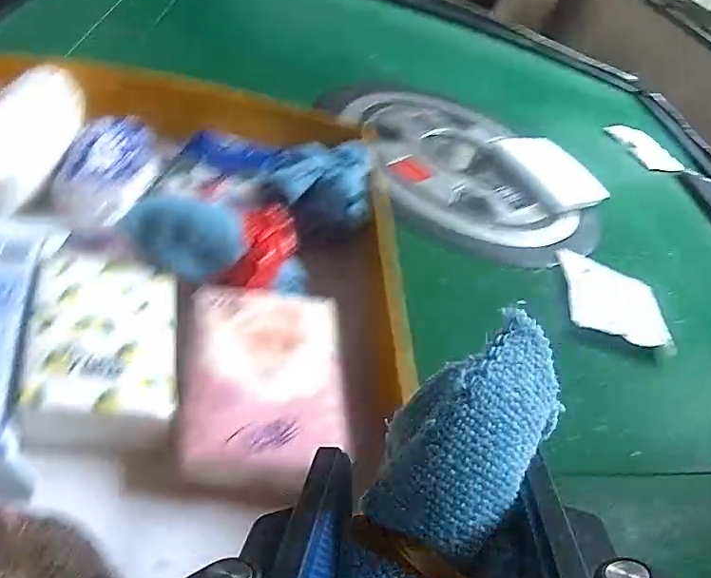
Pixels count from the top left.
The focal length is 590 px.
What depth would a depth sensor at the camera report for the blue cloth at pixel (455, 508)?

Around 94 millimeters.

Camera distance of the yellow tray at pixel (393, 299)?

Around 218 millimeters.

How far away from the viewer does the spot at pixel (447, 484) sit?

Around 96 millimeters.

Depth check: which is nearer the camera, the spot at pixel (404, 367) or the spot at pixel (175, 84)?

The spot at pixel (404, 367).

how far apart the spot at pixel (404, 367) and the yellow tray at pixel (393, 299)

Around 31 millimeters.

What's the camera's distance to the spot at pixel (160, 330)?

Around 193 millimeters.

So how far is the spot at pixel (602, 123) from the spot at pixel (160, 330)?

Around 587 millimeters.

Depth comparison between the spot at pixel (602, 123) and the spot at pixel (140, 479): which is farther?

The spot at pixel (602, 123).

